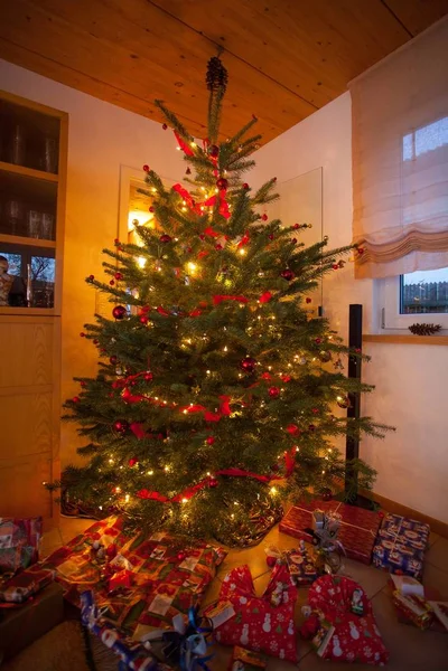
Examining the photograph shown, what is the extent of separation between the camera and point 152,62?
5.66ft

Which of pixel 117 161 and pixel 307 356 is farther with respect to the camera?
pixel 117 161

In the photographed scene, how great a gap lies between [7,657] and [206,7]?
2.41 metres

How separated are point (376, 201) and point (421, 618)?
172 centimetres

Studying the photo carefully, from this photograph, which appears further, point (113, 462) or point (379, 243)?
point (379, 243)

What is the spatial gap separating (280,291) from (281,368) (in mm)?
342

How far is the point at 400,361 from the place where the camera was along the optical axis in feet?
5.43

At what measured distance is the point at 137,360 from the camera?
1.20 metres

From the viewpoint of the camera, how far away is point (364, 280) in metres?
1.81

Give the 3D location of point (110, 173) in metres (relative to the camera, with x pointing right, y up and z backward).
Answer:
(-0.72, 1.03, -2.06)

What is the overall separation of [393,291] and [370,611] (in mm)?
1402

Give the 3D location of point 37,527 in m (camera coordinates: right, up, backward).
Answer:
(-0.68, -0.70, -1.19)

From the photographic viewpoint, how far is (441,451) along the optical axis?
1509 mm

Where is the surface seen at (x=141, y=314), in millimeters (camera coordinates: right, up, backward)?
(-311, 78, -1228)

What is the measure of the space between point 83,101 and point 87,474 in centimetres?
211

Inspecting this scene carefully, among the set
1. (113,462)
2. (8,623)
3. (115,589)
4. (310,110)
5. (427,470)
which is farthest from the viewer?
(310,110)

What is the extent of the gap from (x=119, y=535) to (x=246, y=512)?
554 millimetres

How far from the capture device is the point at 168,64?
1737 mm

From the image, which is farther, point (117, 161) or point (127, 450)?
point (117, 161)

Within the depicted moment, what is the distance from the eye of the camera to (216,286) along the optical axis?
3.88 ft

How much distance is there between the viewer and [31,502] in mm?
1490

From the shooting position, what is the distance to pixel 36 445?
4.91ft

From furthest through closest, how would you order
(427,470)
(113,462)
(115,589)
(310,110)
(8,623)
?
(310,110) > (427,470) > (113,462) > (115,589) > (8,623)
